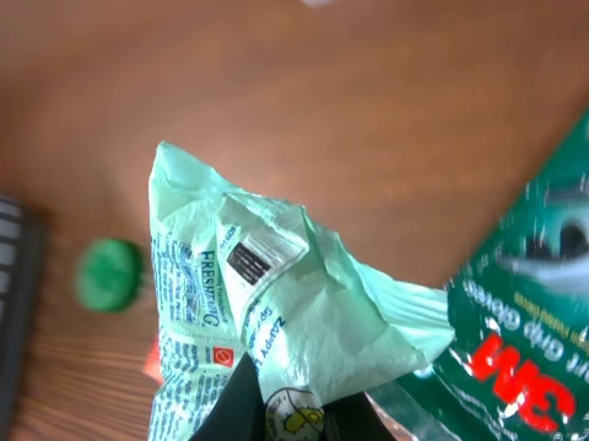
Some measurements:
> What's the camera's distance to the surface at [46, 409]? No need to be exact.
0.48 metres
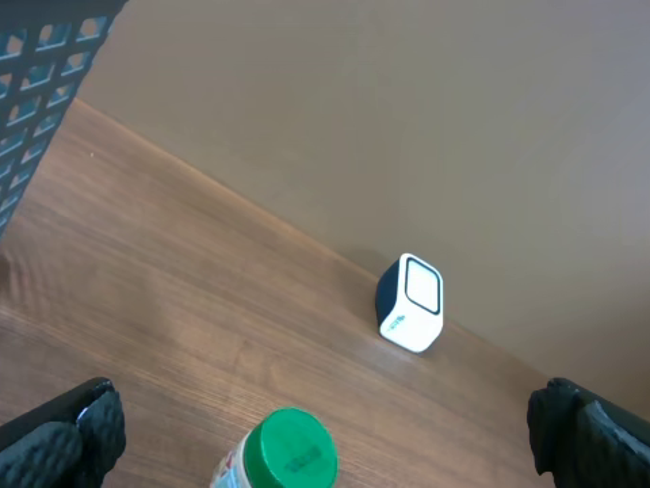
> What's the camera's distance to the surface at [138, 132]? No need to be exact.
0.65 metres
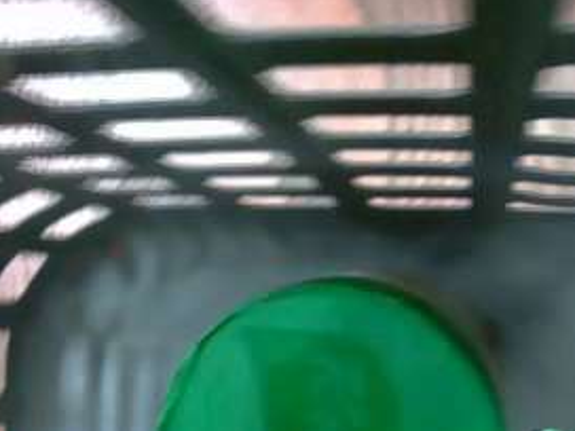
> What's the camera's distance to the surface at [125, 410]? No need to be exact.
0.23 metres
